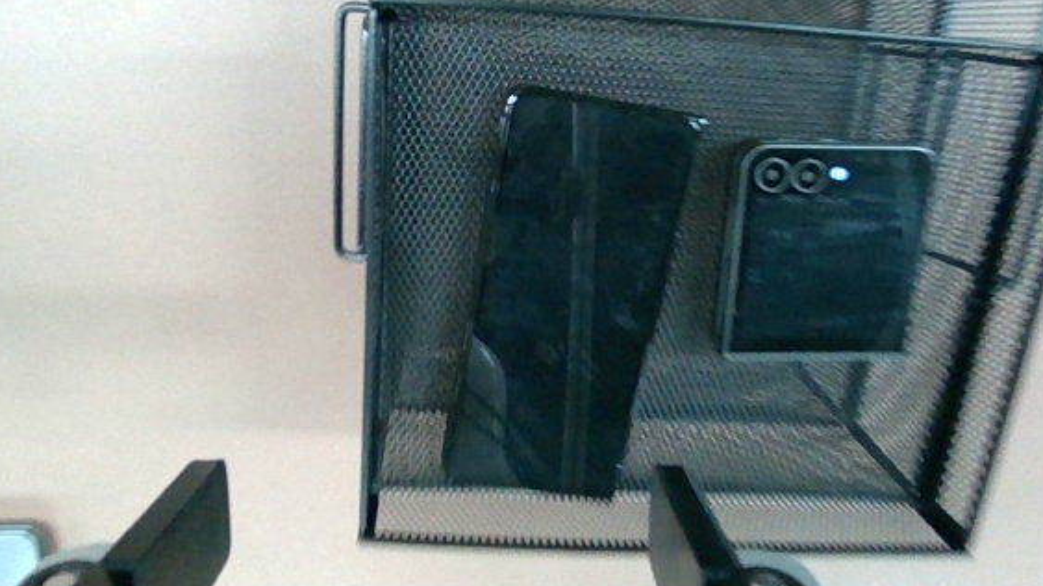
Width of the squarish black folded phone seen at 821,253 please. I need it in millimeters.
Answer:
I'd say 73 mm.
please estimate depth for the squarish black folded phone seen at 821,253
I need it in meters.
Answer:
The squarish black folded phone seen at 821,253 sits about 0.260 m away.
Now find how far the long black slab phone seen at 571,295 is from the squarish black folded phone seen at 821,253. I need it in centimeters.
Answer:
About 9.2 cm apart.
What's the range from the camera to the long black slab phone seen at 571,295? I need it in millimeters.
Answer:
Roughly 262 mm from the viewpoint.
